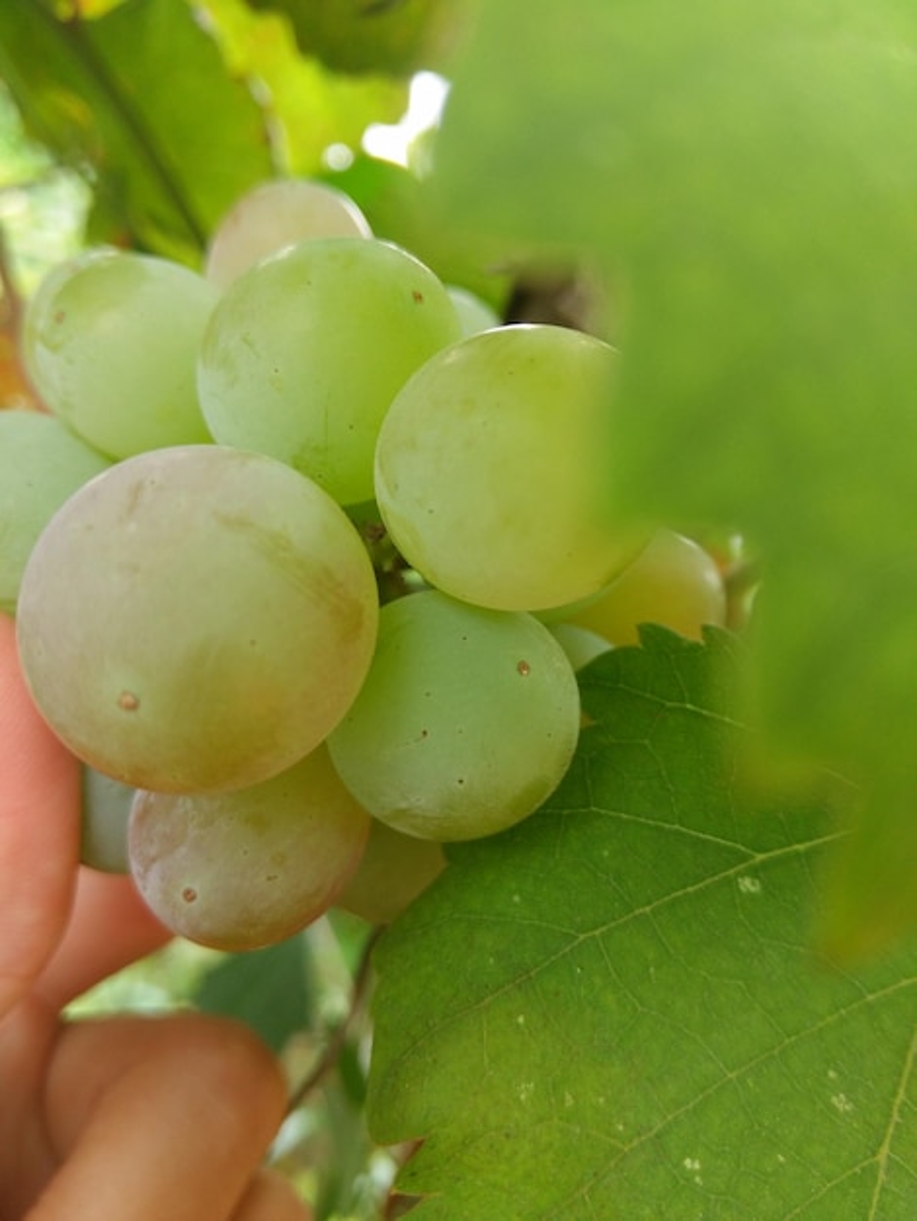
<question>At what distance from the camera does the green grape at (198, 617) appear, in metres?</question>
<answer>The green grape at (198, 617) sits about 0.087 m away.</answer>
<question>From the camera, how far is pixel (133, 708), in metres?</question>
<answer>About 0.087 m.</answer>
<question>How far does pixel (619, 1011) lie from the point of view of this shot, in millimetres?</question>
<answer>Depth: 99 mm.</answer>
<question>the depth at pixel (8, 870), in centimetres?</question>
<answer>About 10.3 cm from the camera.</answer>
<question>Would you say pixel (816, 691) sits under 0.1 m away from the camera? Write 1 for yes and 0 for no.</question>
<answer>1</answer>
